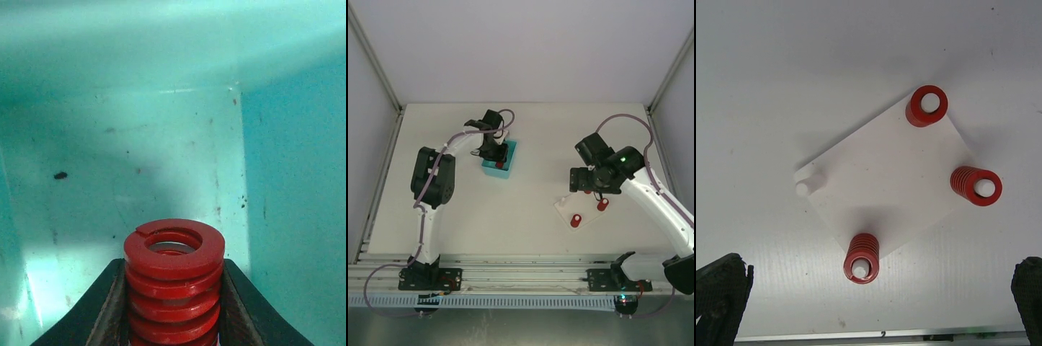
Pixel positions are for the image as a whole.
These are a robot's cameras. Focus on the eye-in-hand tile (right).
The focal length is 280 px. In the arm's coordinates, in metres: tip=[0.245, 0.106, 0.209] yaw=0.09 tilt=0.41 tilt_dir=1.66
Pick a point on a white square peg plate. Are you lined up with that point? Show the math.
White square peg plate: pixel (883, 179)
Going straight down, the gripper lands at: (878, 197)
Error right in the image: about 0.005 m
Error up in the image: about 0.018 m
Image right, in the arm's axes = (cos(yaw), sin(yaw)) = (cos(0.09), sin(0.09)) = (0.996, 0.090)
Image up, in the arm's axes = (-sin(yaw), cos(yaw)) = (-0.090, 0.996)
Move = error right * image right + error up * image up = 0.005 * (0.996, 0.090) + 0.018 * (-0.090, 0.996) = (0.003, 0.018) m
Goal = tip + move = (0.245, 0.106) + (0.003, 0.018) = (0.248, 0.124) m
Length of the move = sqrt(0.003^2 + 0.018^2) = 0.018 m
Lined up (within 0.02 m)? 0.018 < 0.02, so yes
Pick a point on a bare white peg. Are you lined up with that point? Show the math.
Bare white peg: pixel (802, 189)
Going straight down, the gripper lands at: (878, 197)
Error right in the image: about -0.060 m
Error up in the image: about 0.015 m
Image right, in the arm's axes = (cos(yaw), sin(yaw)) = (cos(0.09), sin(0.09)) = (0.996, 0.090)
Image up, in the arm's axes = (-sin(yaw), cos(yaw)) = (-0.090, 0.996)
Move = error right * image right + error up * image up = -0.060 * (0.996, 0.090) + 0.015 * (-0.090, 0.996) = (-0.061, 0.010) m
Goal = tip + move = (0.245, 0.106) + (-0.061, 0.010) = (0.184, 0.116) m
Length of the move = sqrt((-0.061)^2 + 0.010^2) = 0.062 m
Lined up (within 0.02 m)? 0.062 >= 0.02, so no
